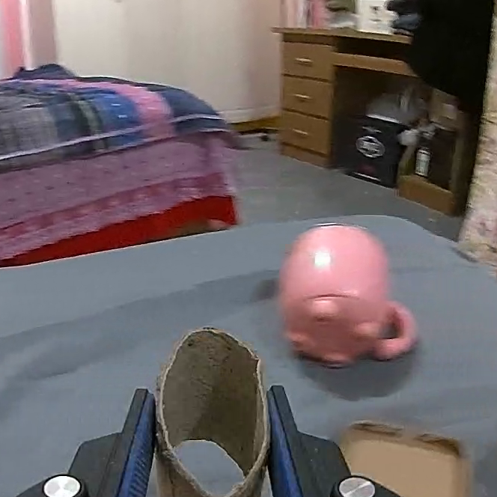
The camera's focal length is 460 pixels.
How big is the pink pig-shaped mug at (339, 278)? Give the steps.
Real span ≈ 9.1 cm
Opposite edges: (329, 224), (356, 359)
Apparent span = √((356 − 329)² + (359 − 224)²) = 138 px
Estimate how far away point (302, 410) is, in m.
0.265
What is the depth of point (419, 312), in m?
0.342
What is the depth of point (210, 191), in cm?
131.4
